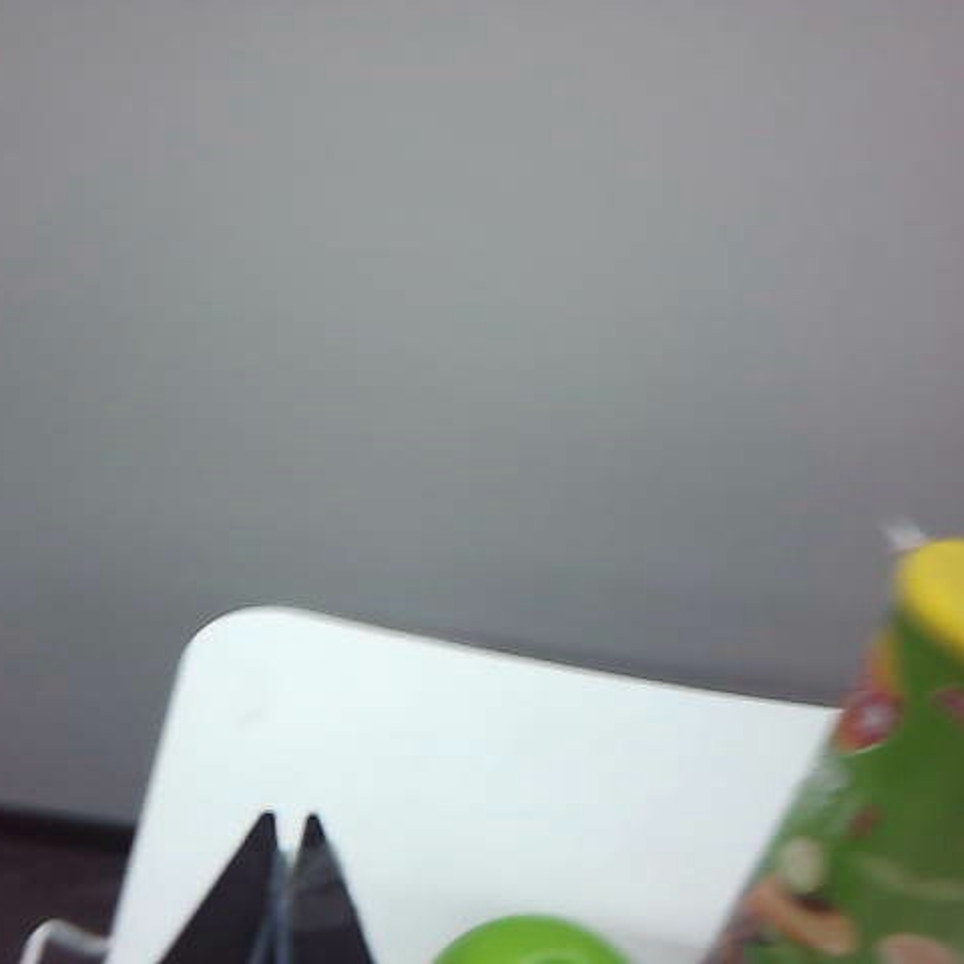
* **tool tip to the can at (900, 786) along axis (cm):** 11.8
* **the can at (900, 786) lateral position vs fingertips (cm):** right 15.3
